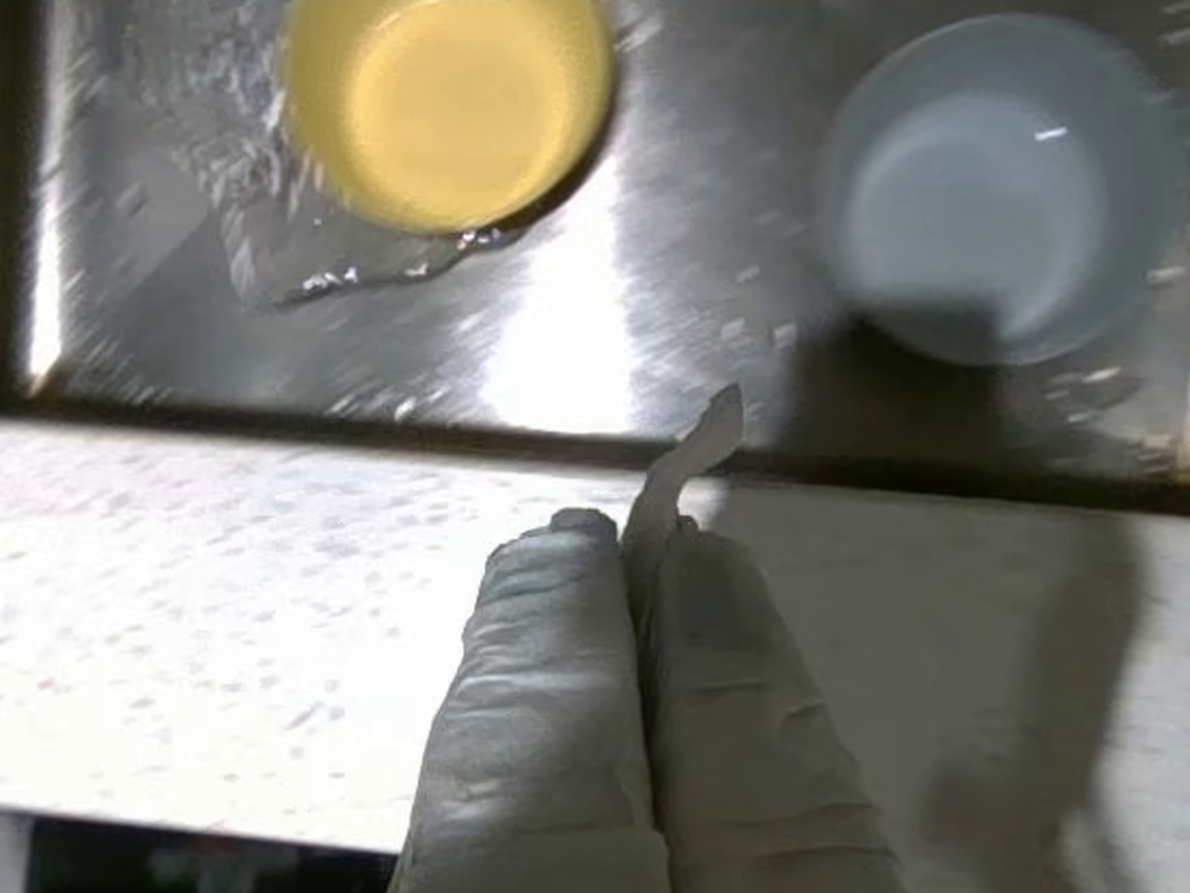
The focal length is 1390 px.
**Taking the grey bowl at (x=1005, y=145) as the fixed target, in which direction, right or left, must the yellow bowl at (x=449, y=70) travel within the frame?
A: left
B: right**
B: right

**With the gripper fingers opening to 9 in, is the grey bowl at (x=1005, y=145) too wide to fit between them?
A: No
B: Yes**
A: No

